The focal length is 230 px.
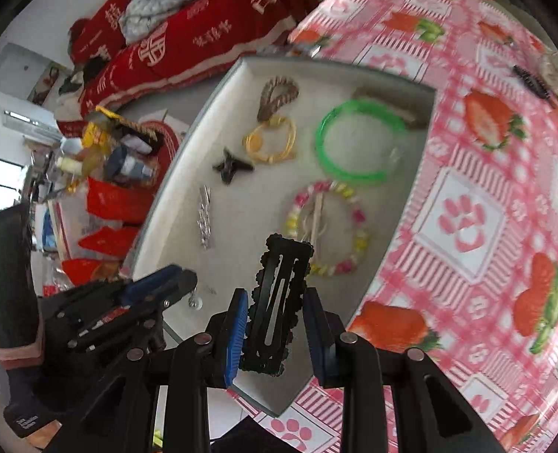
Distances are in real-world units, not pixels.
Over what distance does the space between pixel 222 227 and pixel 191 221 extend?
0.044 metres

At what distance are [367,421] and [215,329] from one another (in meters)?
0.068

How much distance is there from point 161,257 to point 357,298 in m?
0.216

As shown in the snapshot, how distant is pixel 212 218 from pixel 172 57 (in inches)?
47.51

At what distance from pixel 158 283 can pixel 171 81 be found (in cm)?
139.4

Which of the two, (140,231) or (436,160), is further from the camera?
(140,231)

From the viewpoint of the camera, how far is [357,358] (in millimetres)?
63

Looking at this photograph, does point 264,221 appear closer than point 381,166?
No

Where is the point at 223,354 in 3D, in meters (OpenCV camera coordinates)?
(-0.019, 0.044, 0.069)

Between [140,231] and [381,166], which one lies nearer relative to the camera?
[381,166]

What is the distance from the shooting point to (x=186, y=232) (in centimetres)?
22.9

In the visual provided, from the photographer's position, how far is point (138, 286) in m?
0.144

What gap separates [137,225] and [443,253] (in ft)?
1.846

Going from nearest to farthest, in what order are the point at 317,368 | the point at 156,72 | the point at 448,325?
1. the point at 317,368
2. the point at 448,325
3. the point at 156,72

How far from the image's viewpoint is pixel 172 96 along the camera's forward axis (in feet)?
3.934

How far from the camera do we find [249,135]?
20.8 cm

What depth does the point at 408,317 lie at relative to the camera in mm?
142

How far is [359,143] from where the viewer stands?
174 mm

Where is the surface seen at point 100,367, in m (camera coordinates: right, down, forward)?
(-0.084, 0.065, 0.066)

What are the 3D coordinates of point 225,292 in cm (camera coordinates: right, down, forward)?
(-4.9, 6.0, 19.8)

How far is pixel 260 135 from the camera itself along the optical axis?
209 mm

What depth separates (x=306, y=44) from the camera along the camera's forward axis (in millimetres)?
222

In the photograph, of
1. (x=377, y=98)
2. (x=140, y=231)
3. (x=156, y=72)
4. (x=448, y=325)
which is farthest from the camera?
(x=156, y=72)
